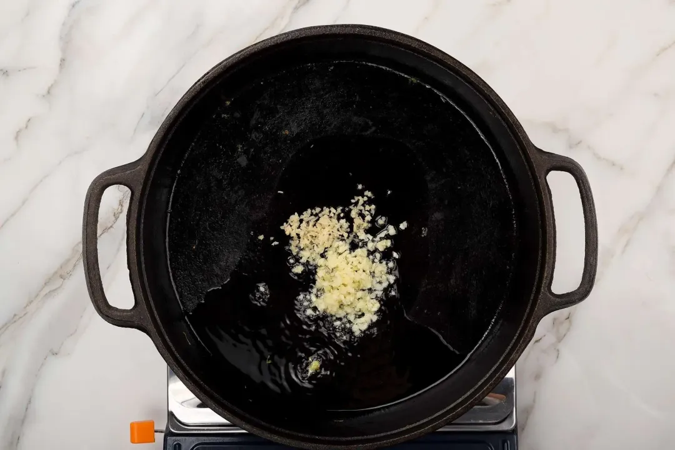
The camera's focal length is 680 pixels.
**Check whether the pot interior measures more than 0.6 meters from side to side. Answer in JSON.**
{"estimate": false}

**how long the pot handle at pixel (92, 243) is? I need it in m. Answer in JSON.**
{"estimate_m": 0.093}

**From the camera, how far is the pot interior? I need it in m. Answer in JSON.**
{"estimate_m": 0.473}

